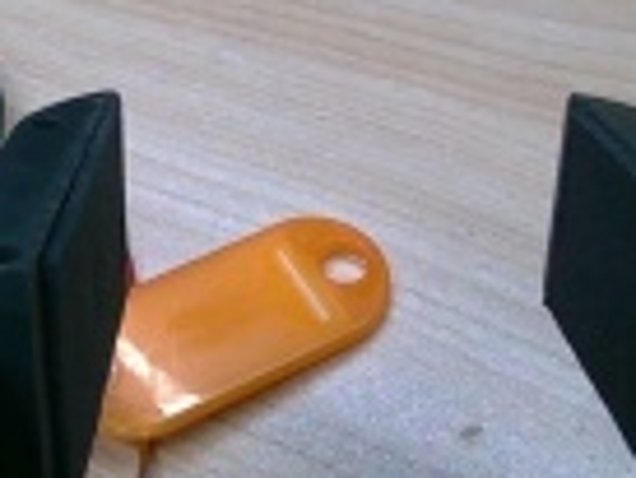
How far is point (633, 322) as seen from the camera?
9.0 centimetres

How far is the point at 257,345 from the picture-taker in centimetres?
13.6

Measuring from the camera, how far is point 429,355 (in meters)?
0.140

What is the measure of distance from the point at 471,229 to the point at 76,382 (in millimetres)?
85

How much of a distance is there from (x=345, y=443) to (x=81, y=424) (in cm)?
5.9

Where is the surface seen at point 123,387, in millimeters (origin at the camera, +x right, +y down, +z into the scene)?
(-25, 19, 132)

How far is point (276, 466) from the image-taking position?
132mm

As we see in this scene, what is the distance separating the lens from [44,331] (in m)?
0.073

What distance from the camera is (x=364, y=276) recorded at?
0.471 ft

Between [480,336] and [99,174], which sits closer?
[99,174]

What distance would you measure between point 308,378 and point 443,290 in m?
0.023

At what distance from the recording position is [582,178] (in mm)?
98

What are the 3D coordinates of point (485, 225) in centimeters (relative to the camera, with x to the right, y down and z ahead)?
(2.4, -0.2, 15.2)

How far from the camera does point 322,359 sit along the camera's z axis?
138 mm

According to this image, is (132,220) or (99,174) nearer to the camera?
(99,174)

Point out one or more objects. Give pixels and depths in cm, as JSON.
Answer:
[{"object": "orange tag", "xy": [239, 317], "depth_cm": 13.8}]
